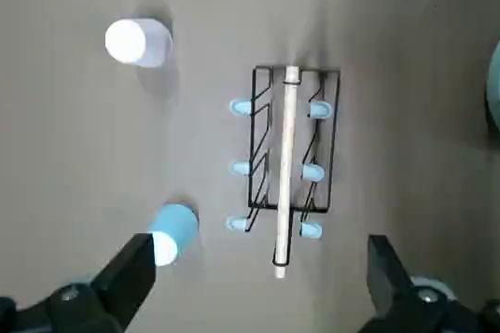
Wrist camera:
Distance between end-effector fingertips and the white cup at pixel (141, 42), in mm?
407 millimeters
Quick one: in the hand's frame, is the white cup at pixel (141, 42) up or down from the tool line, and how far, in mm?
116 millimeters up
